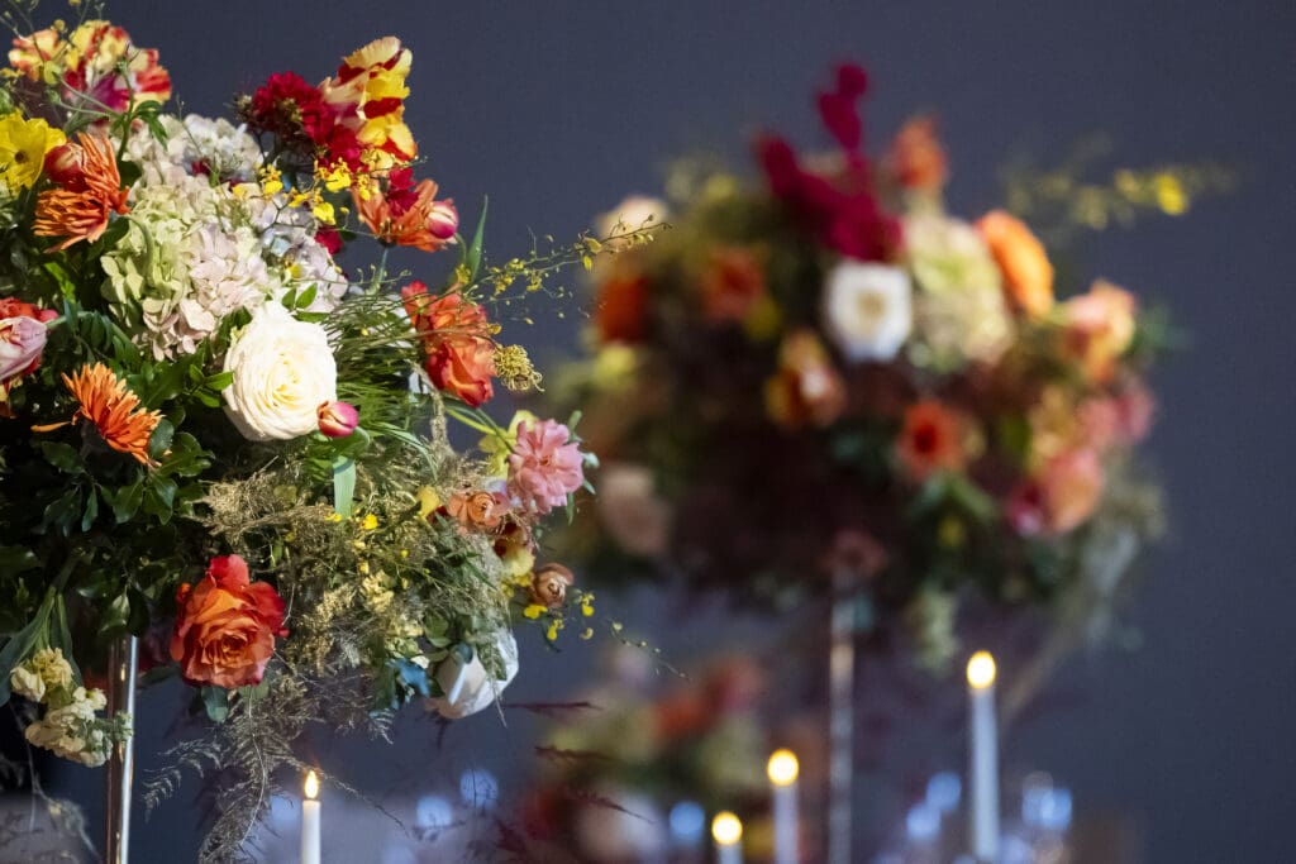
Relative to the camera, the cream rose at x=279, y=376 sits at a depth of 1552 millimetres.
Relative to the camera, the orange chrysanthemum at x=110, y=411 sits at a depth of 1523 millimetres.
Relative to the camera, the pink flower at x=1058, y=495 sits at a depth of 2229 millimetres.
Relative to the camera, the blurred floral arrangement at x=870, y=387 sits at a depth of 2183 millimetres.
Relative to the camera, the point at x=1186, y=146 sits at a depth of 2379 millimetres.
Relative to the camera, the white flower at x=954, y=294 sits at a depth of 2164 millimetres.
